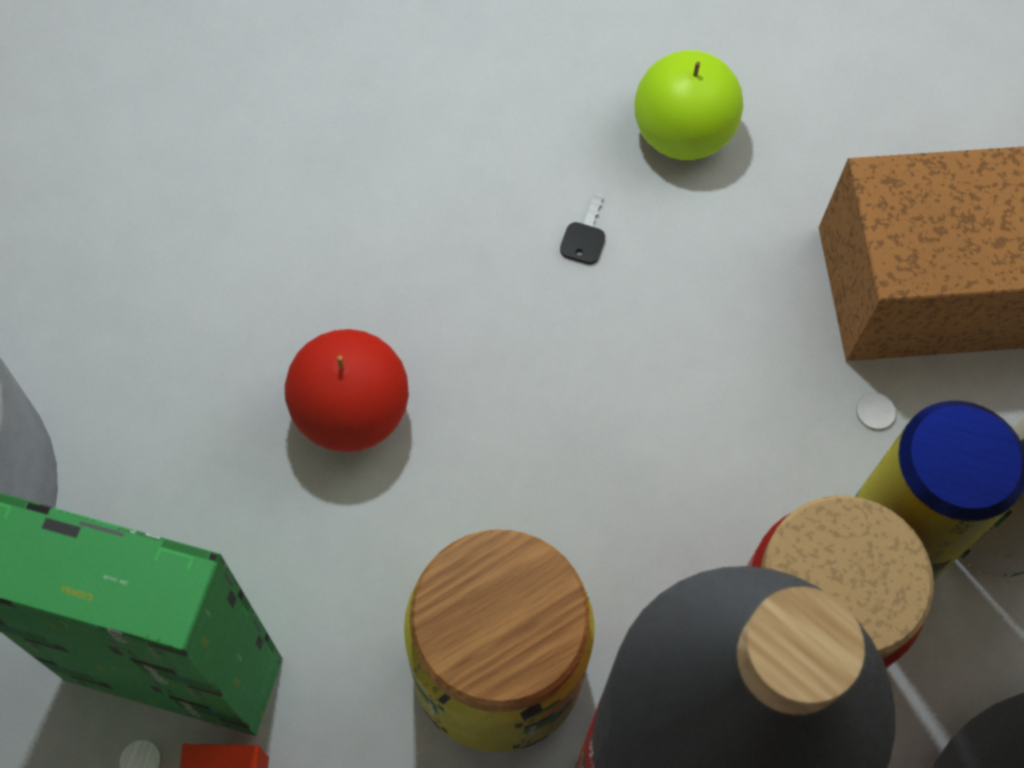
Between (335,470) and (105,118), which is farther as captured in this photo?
(105,118)

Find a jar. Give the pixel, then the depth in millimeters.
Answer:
(498, 639), 568 millimeters

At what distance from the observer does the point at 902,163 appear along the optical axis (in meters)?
0.70

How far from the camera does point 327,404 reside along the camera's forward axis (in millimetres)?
662

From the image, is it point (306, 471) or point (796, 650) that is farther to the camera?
point (306, 471)

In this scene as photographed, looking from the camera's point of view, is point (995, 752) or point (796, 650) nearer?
point (796, 650)

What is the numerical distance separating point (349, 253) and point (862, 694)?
0.44 metres

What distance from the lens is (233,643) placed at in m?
0.56

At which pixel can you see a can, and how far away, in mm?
[950, 477], 564 mm

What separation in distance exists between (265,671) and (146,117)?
336 millimetres

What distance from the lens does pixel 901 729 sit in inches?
25.78

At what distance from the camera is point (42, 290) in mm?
742

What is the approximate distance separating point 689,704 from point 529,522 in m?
0.30

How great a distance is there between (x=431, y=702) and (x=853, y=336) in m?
0.29

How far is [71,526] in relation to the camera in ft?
1.68

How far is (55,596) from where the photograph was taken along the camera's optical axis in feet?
1.64

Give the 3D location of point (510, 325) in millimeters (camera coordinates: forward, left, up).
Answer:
(738, 1, 31)

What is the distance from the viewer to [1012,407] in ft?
2.37

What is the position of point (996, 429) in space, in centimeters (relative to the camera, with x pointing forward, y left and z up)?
(57.2, -20.0, -1.9)
